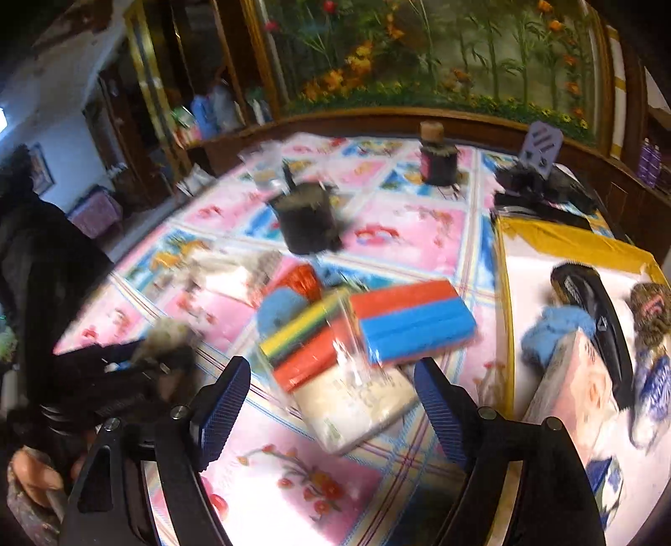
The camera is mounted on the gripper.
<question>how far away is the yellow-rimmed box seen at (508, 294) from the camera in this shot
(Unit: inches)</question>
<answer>5.6 inches, roughly.</answer>
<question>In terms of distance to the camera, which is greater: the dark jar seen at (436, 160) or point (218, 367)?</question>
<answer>The dark jar seen at (436, 160), it's more distant.</answer>
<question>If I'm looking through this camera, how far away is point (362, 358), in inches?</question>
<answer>Roughly 5.9 inches.</answer>
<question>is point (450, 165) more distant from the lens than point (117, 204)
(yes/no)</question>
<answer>no</answer>
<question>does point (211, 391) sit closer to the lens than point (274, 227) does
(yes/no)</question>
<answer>yes</answer>
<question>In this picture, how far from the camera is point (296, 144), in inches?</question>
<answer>23.0 inches or so.</answer>
